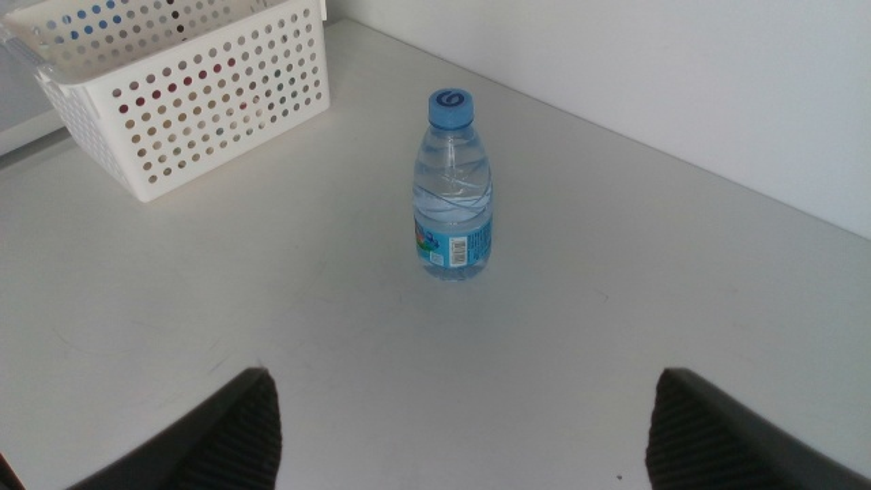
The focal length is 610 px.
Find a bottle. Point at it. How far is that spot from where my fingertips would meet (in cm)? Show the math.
Where the fingertips would meet: at (469, 408), depth ≈ 11.9 cm
Bottle: at (452, 165), depth ≈ 43.6 cm
Ahead = object depth - fingertip depth = 43.6 - 11.9 = 31.7 cm
Right of the fingertips ≈ 0.5 cm
Down from the fingertips ≈ -8.7 cm
Total distance = √(ahead² + right² + down²) = √(31.7² + 0.5² + (-8.7)²) = 32.9 cm
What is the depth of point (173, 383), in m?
0.466
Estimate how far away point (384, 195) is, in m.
0.612
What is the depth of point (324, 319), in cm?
50.5
